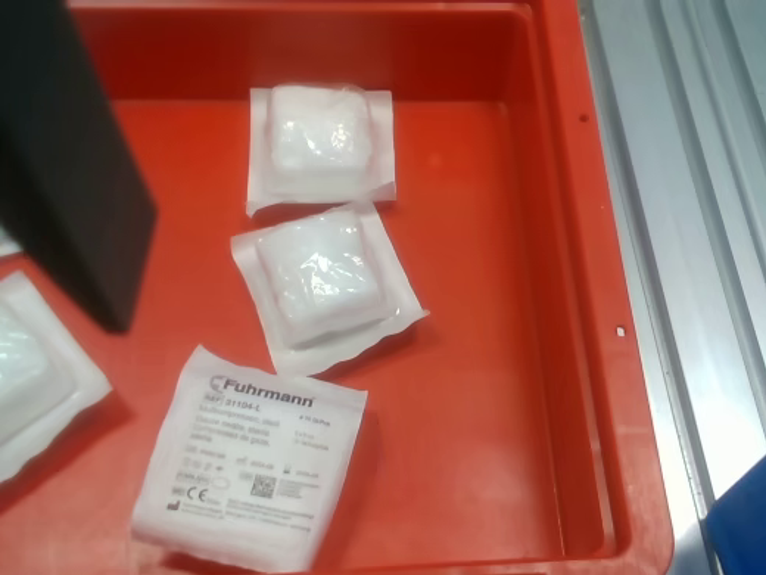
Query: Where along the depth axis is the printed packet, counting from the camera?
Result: 0.350 m, roughly.
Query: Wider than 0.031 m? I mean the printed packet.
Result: yes
